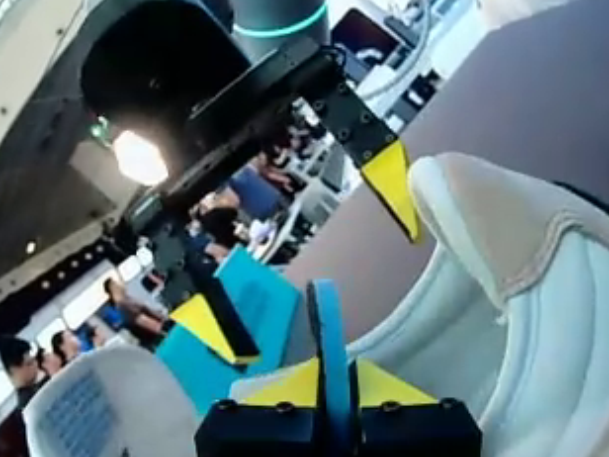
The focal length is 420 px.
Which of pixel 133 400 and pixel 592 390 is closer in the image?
pixel 592 390

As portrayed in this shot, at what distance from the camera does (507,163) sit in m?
0.35

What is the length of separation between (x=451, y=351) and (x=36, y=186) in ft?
24.98

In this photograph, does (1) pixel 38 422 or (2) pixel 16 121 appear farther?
(2) pixel 16 121

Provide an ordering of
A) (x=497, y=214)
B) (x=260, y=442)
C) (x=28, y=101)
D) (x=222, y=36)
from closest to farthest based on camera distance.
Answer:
1. (x=260, y=442)
2. (x=497, y=214)
3. (x=222, y=36)
4. (x=28, y=101)

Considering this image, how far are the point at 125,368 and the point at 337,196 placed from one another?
8.577ft

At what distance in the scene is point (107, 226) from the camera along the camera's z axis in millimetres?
6888

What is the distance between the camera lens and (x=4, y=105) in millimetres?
5045

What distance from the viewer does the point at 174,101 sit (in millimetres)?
186

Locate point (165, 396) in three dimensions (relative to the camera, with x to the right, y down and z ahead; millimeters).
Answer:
(-50, 60, 134)

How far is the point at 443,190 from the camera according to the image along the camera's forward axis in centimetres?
10.1

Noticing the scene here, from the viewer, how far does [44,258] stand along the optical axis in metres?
6.54

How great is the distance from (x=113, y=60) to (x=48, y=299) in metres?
7.74

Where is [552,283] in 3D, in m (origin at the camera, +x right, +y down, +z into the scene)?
(0.059, 0.014, 0.087)

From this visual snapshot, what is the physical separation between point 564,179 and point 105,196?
737.9cm

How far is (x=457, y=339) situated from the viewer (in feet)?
0.45

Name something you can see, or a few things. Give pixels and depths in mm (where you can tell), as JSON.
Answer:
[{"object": "shoe", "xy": [560, 333], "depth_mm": 88}, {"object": "insole", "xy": [329, 333]}]

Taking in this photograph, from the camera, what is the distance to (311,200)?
2622mm
